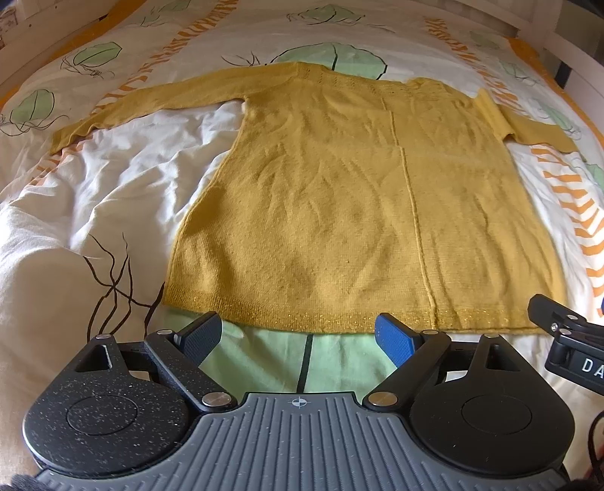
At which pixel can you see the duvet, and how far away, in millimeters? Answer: (94, 196), 249 millimeters
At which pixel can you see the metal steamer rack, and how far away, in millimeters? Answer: I can't answer that: there isn't a metal steamer rack in the photo.
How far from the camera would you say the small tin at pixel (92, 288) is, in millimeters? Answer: No small tin in view, so I can't say.
